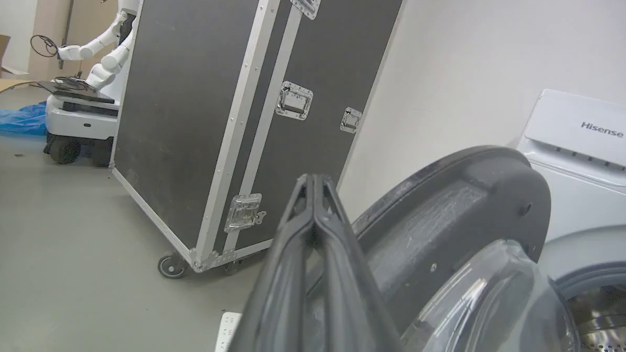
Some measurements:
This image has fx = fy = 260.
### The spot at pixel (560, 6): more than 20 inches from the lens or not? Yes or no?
yes

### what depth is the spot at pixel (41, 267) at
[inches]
32.7

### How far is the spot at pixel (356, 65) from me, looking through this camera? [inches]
40.1

